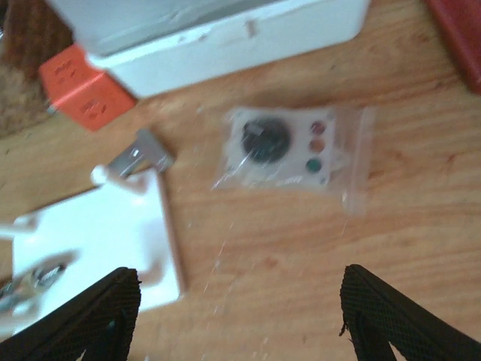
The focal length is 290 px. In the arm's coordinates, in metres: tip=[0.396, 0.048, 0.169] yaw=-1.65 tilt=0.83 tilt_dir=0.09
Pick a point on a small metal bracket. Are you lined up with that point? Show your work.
Small metal bracket: at (146, 148)
Going straight down, the gripper lands at: (279, 282)
Gap right in the picture: about -0.119 m
Gap up in the picture: about 0.121 m
Picture right, in the arm's axes = (cos(yaw), sin(yaw)) = (cos(-1.65), sin(-1.65)) = (-0.079, -0.997)
Picture up, in the arm's axes = (-sin(yaw), cos(yaw)) = (0.997, -0.079)
Move = gap right * picture right + gap up * picture up = -0.119 * (-0.079, -0.997) + 0.121 * (0.997, -0.079) = (0.130, 0.109) m
New position = tip + move = (0.396, 0.048) + (0.130, 0.109) = (0.526, 0.157) m
Length of the move = sqrt(0.130^2 + 0.109^2) = 0.170 m
Lined up (within 0.02 m)? 0.170 >= 0.02, so no
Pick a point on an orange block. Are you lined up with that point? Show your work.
Orange block: at (83, 92)
Going straight down, the gripper lands at: (279, 282)
Gap right in the picture: about -0.171 m
Gap up in the picture: about 0.169 m
Picture right, in the arm's axes = (cos(yaw), sin(yaw)) = (cos(-1.65), sin(-1.65)) = (-0.079, -0.997)
Picture up, in the arm's axes = (-sin(yaw), cos(yaw)) = (0.997, -0.079)
Move = gap right * picture right + gap up * picture up = -0.171 * (-0.079, -0.997) + 0.169 * (0.997, -0.079) = (0.182, 0.157) m
New position = tip + move = (0.396, 0.048) + (0.182, 0.157) = (0.578, 0.205) m
Length of the move = sqrt(0.182^2 + 0.157^2) = 0.240 m
Lined up (within 0.02 m)? 0.240 >= 0.02, so no
